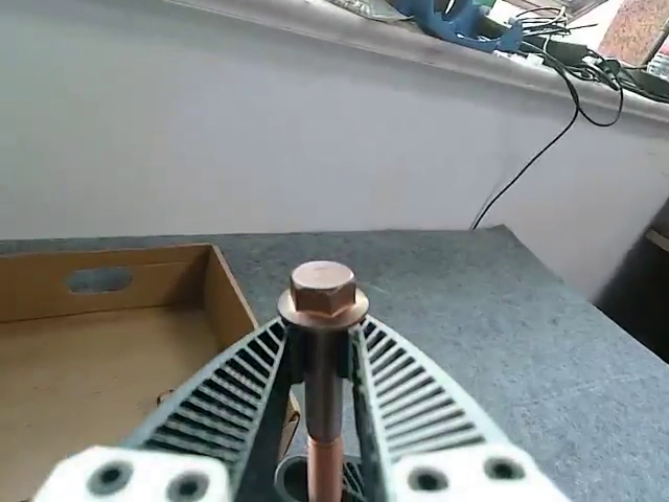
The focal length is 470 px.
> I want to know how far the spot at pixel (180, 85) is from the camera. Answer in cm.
44.5 cm.
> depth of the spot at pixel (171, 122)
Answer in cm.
46.4 cm.
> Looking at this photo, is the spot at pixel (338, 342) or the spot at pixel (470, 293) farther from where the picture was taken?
The spot at pixel (470, 293).
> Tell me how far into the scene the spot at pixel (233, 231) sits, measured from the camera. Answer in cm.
58.4 cm.
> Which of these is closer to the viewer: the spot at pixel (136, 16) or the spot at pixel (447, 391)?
The spot at pixel (447, 391).
